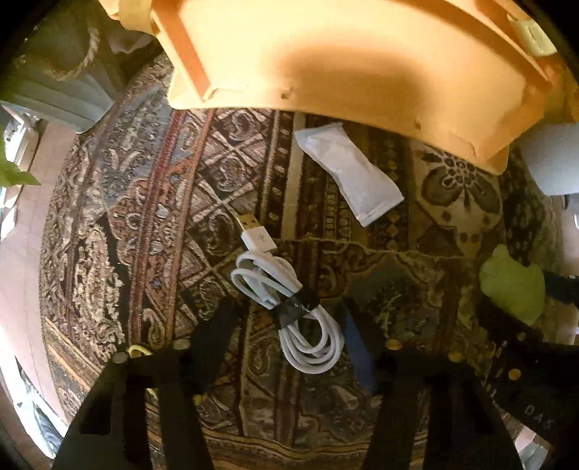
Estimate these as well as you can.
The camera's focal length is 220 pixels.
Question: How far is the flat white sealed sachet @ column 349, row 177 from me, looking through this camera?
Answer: around 129 millimeters

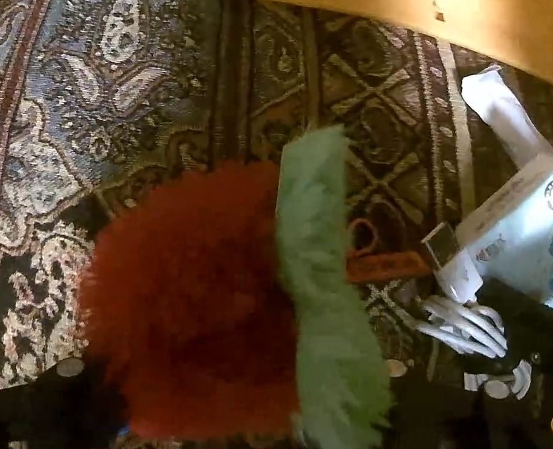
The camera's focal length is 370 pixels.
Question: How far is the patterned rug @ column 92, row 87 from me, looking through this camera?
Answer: around 131 millimeters

